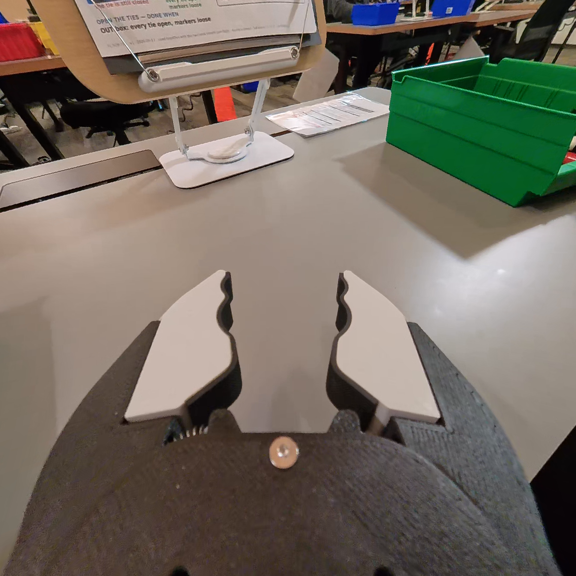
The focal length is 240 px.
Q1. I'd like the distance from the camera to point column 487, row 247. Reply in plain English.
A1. From the lens, point column 487, row 247 is about 0.269 meters away.

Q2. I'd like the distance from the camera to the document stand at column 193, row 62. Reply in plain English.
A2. From the lens, the document stand at column 193, row 62 is about 0.291 meters away.

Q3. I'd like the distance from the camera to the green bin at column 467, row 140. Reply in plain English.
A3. From the lens, the green bin at column 467, row 140 is about 0.328 meters away.

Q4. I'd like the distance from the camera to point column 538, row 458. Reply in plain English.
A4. From the lens, point column 538, row 458 is about 0.148 meters away.

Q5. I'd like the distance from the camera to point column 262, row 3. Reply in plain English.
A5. From the lens, point column 262, row 3 is about 0.302 meters away.

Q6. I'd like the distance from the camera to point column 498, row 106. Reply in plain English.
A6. From the lens, point column 498, row 106 is about 0.280 meters away.

